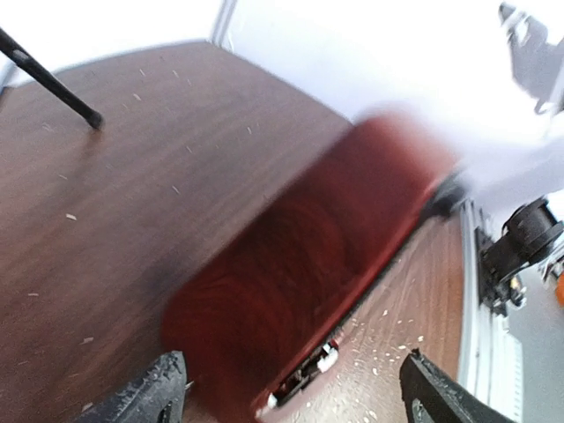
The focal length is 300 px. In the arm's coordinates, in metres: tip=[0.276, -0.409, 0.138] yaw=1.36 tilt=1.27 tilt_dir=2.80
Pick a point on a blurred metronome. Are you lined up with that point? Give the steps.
Blurred metronome: pixel (300, 282)
Going straight down, the gripper lands at: (261, 392)
Offset right in the picture ≈ -0.009 m (measured parallel to the ground, though from here the point appears right of the landing spot)
Offset up in the picture ≈ 0.019 m
Picture right, in the arm's axes = (cos(yaw), sin(yaw)) = (cos(1.36), sin(1.36)) = (0.209, 0.978)
Picture up, in the arm's axes = (-sin(yaw), cos(yaw)) = (-0.978, 0.209)
Move = offset right × picture right + offset up × picture up = -0.009 × (0.209, 0.978) + 0.019 × (-0.978, 0.209) = (-0.020, -0.005) m
Target = tip + move = (0.276, -0.409) + (-0.020, -0.005) = (0.256, -0.414) m
Distance to move = √((-0.020)² + (-0.005)²) = 0.021 m
Lined up (within 0.02 m)? 0.021 ≥ 0.02, so no
